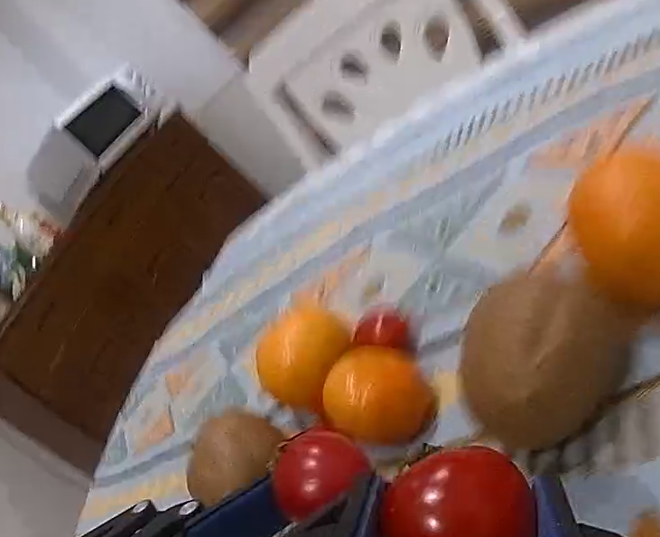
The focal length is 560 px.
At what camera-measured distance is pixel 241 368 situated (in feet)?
1.357

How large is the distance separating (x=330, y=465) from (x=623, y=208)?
0.120m

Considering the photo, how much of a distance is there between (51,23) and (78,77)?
0.265m

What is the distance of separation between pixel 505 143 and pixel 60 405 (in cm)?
127.7

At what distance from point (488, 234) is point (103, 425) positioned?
1.299m

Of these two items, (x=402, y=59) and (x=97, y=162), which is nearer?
(x=402, y=59)

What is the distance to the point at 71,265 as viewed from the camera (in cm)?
142.5

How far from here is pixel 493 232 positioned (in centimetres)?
28.6

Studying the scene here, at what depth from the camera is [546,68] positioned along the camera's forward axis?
0.404 m

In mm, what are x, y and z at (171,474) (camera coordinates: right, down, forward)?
(-125, 148, 389)

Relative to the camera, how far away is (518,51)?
0.504 metres

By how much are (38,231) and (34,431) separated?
0.611 m

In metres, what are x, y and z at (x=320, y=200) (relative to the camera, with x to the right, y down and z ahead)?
(-0.011, -0.069, 0.564)

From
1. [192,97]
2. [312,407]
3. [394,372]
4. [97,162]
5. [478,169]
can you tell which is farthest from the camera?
[192,97]

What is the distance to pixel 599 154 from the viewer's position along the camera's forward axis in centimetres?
25.8

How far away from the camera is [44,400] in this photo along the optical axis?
4.028 ft

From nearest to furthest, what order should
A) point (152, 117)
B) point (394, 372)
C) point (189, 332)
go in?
point (394, 372) < point (189, 332) < point (152, 117)

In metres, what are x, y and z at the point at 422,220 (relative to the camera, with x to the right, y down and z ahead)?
(0.058, -0.031, 0.351)

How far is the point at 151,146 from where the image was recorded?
1.785 metres

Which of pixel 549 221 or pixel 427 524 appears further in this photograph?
pixel 549 221

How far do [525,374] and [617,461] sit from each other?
0.139 ft

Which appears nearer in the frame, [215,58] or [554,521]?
[554,521]

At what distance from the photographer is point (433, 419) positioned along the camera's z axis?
22.8 cm
